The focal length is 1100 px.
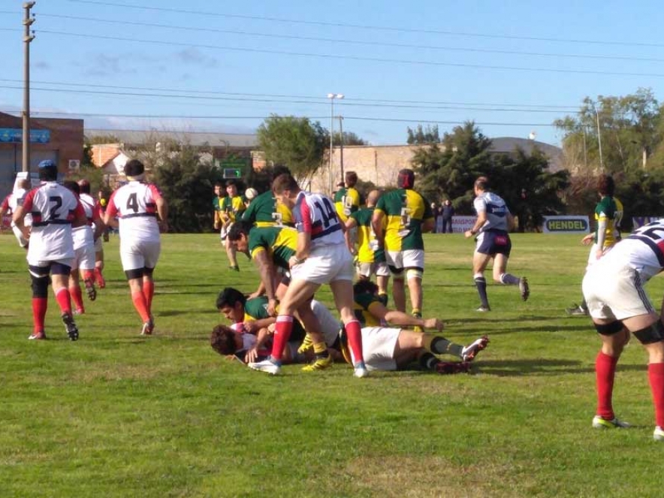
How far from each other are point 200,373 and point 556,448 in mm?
4007

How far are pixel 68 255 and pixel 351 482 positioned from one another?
6905 millimetres

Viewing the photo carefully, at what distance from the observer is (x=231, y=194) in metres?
25.6

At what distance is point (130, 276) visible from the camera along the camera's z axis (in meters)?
12.8

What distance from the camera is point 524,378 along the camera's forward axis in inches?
389

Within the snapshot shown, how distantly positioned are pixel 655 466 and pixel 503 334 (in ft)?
21.2

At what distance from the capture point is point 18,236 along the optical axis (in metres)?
16.4

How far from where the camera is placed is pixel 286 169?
33.9 ft

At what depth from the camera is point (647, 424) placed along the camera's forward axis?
7.83m

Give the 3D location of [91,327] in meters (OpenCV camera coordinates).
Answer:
(-2.97, 0.96, 13.60)

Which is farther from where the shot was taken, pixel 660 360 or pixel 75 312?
pixel 75 312

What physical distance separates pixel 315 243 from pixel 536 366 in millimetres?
2628

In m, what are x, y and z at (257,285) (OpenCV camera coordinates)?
(-1.39, 0.67, 20.55)

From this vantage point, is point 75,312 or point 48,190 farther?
point 75,312

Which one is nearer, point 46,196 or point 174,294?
point 46,196

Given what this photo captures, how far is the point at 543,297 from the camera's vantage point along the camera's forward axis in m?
18.2

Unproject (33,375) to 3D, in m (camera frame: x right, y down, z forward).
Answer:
(-2.69, 1.14, 9.95)

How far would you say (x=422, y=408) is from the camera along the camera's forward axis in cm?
839

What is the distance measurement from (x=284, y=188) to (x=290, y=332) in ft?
4.32

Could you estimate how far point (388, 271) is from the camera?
13.8m

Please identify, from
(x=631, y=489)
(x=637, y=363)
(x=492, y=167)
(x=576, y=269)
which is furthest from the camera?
(x=492, y=167)

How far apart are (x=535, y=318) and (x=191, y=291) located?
258 inches

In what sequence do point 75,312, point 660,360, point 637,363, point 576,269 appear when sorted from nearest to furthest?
1. point 660,360
2. point 637,363
3. point 75,312
4. point 576,269
